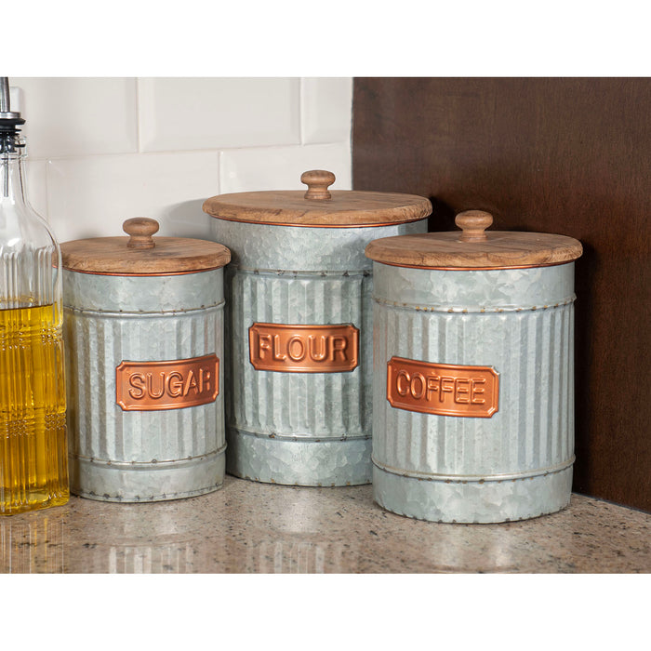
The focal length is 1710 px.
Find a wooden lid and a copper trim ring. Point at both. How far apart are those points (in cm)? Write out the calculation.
Wooden lid: at (319, 206), depth ~ 144.9 cm
Copper trim ring: at (320, 226), depth ~ 142.7 cm
Gap across the image ~ 1.8 cm
Depth gap = 144.9 - 142.7 = 2.2 cm
Distance = sqrt(gap across the image**2 + depth gap**2) = sqrt(1.8**2 + 2.2**2) = 2.8 cm
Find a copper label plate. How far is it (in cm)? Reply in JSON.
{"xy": [443, 388], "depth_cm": 135.1}
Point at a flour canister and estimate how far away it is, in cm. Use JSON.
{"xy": [301, 326], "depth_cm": 143.8}
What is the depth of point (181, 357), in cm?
140.9
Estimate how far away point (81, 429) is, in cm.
142.8
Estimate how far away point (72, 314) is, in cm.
141.5
